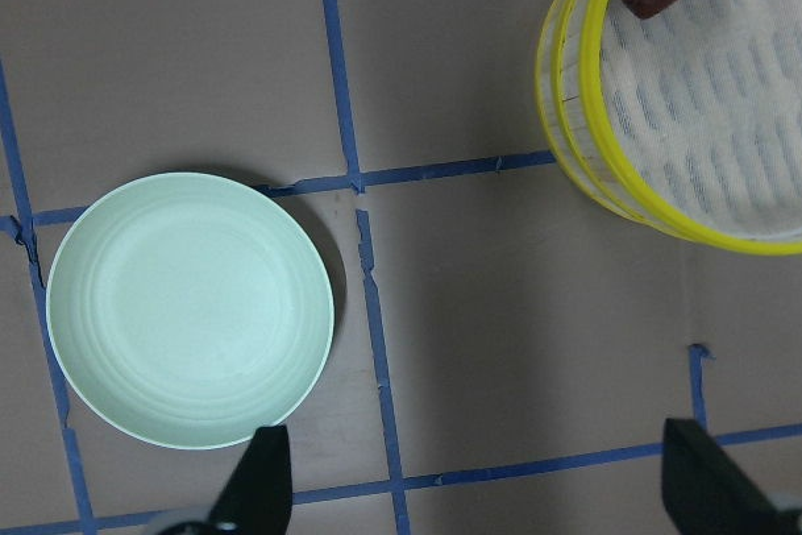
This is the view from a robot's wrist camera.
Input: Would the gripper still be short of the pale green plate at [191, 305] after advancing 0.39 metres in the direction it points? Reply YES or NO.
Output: NO
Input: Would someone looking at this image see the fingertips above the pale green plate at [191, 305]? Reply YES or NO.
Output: NO
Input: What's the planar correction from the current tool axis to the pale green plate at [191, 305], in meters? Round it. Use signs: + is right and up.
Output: -0.19, -0.04
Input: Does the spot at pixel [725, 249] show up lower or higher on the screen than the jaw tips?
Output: higher
